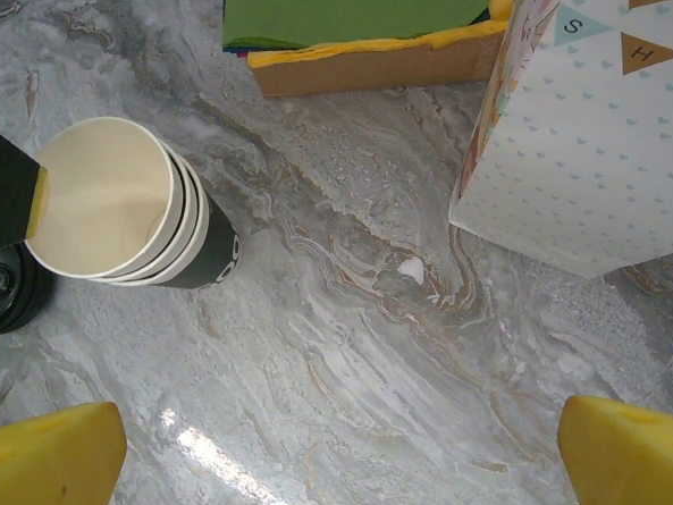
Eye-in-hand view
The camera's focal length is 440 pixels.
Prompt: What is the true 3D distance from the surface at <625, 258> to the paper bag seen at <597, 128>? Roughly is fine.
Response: around 12 centimetres

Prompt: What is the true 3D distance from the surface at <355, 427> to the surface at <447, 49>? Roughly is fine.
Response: around 29 centimetres

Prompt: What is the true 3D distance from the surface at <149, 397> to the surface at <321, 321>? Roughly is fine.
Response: around 15 centimetres

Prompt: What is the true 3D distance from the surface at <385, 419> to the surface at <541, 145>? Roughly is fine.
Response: around 22 centimetres

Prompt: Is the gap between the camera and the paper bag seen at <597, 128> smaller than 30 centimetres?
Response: yep

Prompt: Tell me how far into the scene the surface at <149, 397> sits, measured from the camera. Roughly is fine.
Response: around 35 centimetres

